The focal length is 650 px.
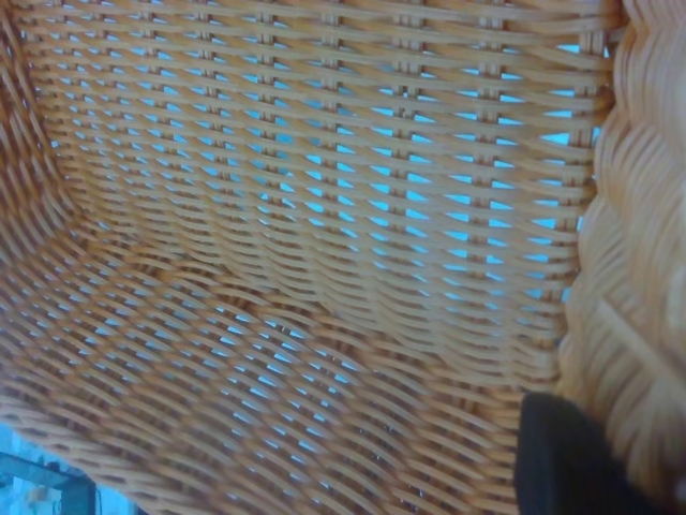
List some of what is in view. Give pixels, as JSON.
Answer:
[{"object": "brown basket", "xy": [300, 248]}]

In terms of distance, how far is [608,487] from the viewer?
0.086 m

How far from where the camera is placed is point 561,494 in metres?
0.084
